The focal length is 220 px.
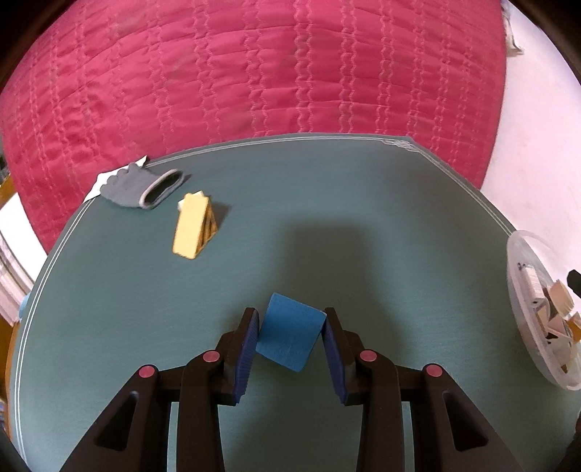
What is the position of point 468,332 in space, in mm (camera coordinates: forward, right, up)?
(136, 148, -65)

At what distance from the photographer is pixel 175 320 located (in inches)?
6.06

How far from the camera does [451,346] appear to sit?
131 mm

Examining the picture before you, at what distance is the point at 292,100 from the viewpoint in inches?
15.39

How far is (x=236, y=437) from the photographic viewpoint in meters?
0.099

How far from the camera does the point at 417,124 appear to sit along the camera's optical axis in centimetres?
45.7

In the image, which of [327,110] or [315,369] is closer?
[315,369]

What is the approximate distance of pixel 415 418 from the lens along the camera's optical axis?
0.180ft

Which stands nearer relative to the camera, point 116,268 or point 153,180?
point 116,268

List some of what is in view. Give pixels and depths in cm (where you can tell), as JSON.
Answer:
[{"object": "white sheet", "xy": [100, 183]}, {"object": "blue block", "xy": [289, 332], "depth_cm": 11.0}, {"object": "green mat", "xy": [363, 218], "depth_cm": 23.5}]

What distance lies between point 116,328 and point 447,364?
27.0 centimetres

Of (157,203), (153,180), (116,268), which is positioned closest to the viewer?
(116,268)

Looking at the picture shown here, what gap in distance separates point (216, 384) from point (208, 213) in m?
0.165

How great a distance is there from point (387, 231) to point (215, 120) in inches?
15.61

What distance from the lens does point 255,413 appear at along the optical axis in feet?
0.363

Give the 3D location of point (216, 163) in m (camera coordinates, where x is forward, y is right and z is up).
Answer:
(0.340, -0.127, 0.153)

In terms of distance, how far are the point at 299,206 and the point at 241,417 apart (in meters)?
0.212

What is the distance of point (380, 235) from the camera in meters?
0.216
